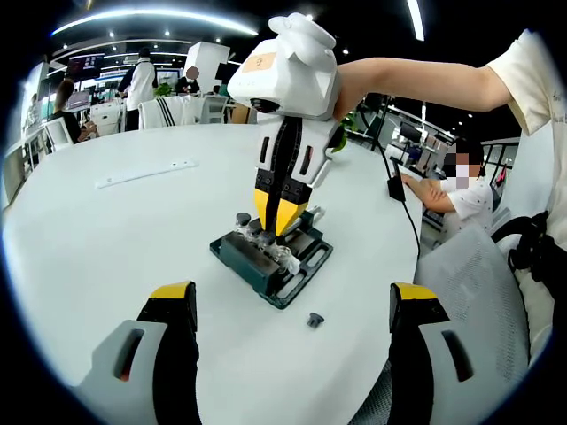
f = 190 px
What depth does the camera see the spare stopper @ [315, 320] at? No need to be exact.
178 mm.
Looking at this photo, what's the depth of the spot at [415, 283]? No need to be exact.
292 mm.
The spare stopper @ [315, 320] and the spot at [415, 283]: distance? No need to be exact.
253 mm.
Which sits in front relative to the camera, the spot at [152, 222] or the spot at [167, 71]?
The spot at [152, 222].
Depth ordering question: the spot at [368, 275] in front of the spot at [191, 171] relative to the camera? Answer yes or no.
Yes.
